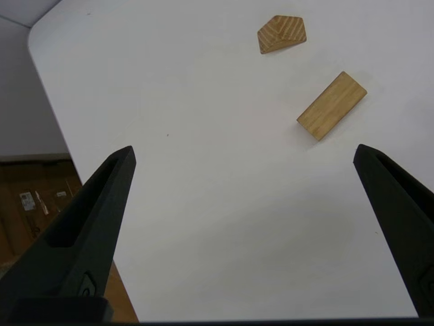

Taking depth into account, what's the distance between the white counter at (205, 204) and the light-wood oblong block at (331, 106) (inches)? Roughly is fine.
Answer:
7 in
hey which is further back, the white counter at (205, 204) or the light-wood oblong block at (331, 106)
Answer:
The white counter
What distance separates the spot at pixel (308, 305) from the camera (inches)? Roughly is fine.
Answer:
12 in
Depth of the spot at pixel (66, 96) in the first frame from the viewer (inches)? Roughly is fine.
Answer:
16 in
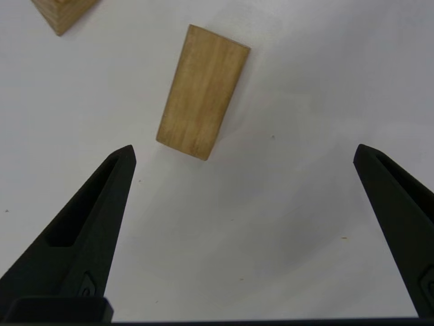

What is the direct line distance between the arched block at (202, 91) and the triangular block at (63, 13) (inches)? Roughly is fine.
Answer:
3 in
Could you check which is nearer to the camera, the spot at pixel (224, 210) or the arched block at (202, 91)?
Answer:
The arched block at (202, 91)
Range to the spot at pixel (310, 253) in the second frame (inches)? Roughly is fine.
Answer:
8 in
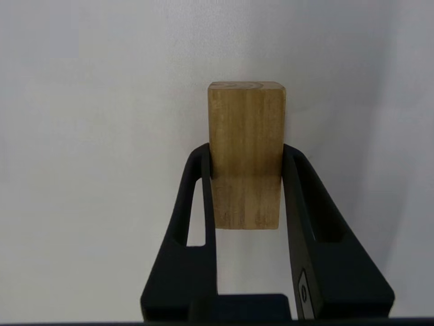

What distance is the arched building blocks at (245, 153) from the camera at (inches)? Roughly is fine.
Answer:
4 in
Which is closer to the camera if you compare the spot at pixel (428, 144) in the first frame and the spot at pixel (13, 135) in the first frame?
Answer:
The spot at pixel (428, 144) in the first frame
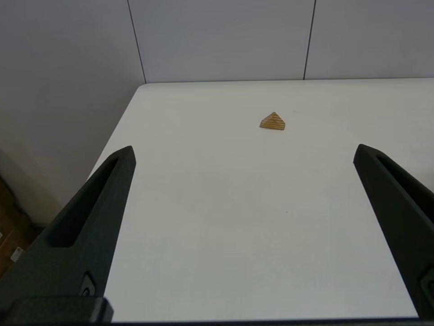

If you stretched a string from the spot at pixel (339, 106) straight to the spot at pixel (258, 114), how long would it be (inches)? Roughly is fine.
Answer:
7 in
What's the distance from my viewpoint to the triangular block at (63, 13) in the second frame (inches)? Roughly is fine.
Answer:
6 in
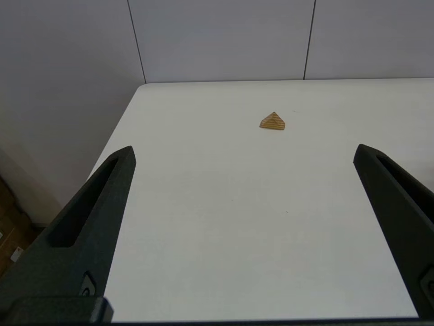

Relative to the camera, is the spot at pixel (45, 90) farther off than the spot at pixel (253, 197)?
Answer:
Yes
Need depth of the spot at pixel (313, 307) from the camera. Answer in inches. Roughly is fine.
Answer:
12 in
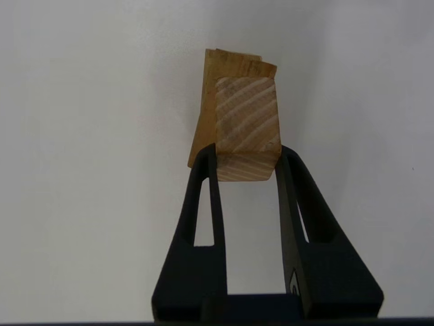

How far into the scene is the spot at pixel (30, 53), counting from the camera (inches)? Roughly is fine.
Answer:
7 in
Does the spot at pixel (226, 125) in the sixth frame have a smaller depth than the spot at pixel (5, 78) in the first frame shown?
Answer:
Yes
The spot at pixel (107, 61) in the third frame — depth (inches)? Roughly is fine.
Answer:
6 in
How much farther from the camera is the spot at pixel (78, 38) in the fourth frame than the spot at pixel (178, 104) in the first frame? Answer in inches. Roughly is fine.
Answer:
14 in
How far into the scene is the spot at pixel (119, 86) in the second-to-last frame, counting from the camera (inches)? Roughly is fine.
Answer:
30 in
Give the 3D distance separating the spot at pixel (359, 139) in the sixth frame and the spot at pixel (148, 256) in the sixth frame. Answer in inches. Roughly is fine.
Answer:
7 in
